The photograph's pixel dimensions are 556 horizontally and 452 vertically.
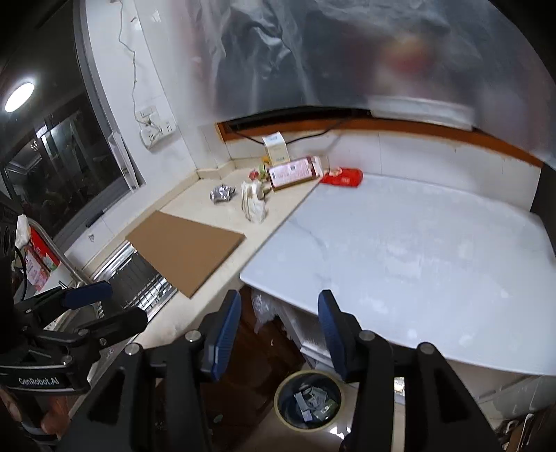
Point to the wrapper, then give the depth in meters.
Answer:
(254, 201), 0.436 meters

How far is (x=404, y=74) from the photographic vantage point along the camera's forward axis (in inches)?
10.09

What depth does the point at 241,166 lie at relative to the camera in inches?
29.84

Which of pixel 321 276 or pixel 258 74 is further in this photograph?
pixel 258 74

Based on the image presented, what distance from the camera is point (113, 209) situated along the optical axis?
590 millimetres

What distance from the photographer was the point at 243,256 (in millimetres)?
382

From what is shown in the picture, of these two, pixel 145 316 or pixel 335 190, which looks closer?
pixel 145 316

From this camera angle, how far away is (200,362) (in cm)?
6.5

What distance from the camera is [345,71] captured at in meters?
0.322

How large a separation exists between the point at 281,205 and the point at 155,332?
37.1 centimetres

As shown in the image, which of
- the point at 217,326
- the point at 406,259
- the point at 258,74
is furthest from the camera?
the point at 258,74

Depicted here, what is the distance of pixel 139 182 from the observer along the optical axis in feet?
2.168

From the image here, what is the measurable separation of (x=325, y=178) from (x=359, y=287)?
0.325 m

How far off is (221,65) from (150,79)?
37.7cm

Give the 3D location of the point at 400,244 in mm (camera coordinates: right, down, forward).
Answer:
(197, 12, 306)

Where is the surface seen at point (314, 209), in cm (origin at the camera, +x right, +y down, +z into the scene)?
(7.4, -5.9, 43.9)

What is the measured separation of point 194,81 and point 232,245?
1.753ft

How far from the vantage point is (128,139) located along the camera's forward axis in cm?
55.2

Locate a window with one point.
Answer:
[52,167]
